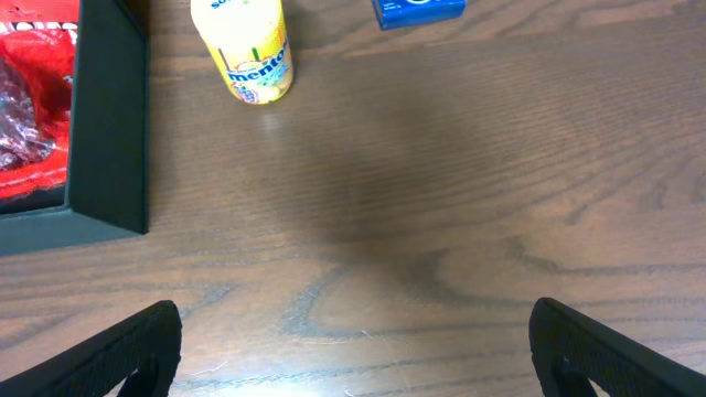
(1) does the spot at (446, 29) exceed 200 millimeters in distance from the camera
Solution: Yes.
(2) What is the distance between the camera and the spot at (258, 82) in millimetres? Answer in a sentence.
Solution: The depth is 264 millimeters.
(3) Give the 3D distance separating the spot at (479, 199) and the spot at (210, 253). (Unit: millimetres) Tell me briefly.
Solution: Estimated: 209 millimeters.
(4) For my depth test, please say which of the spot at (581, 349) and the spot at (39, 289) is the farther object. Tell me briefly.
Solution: The spot at (39, 289), by depth.
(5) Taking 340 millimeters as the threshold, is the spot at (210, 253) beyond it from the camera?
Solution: No.
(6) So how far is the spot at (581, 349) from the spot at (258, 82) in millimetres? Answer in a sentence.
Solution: My estimate is 251 millimeters.
